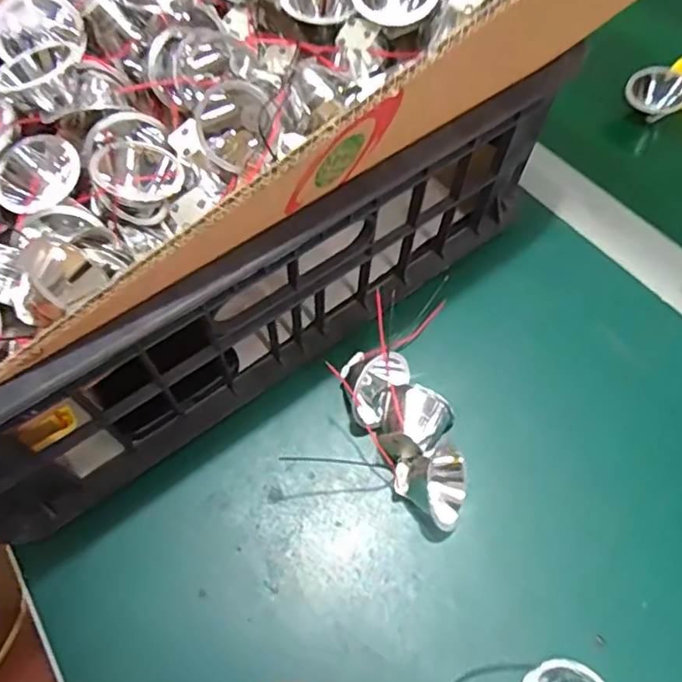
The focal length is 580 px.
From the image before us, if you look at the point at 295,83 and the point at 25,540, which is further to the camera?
the point at 25,540

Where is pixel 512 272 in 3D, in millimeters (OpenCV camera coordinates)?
(114, -49, 400)

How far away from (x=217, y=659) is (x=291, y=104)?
0.277 m

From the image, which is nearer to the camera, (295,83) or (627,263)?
(295,83)

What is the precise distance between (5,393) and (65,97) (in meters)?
0.154

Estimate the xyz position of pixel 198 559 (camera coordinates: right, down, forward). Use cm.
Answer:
(-7.8, 11.4, 32.8)

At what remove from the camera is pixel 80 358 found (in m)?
0.220

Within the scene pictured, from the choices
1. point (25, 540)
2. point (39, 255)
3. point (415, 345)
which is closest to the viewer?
point (39, 255)

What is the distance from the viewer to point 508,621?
317 millimetres

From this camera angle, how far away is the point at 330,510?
13.18 inches

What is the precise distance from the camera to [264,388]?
352 mm

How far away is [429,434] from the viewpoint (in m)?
0.322

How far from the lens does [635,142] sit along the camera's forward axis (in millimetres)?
490

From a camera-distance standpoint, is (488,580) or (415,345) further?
(415,345)

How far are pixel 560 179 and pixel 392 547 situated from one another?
11.41 inches

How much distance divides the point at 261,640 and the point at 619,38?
0.910 metres

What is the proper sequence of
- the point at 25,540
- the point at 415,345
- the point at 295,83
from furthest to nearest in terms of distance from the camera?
the point at 415,345 → the point at 25,540 → the point at 295,83

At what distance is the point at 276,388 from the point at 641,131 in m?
0.376

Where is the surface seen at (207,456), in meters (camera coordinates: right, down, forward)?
(-0.078, 0.064, 0.343)

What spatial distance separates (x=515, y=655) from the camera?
31.3cm

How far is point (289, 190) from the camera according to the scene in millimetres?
229

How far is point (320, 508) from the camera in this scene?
33.5 centimetres

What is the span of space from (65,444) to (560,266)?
0.323 meters
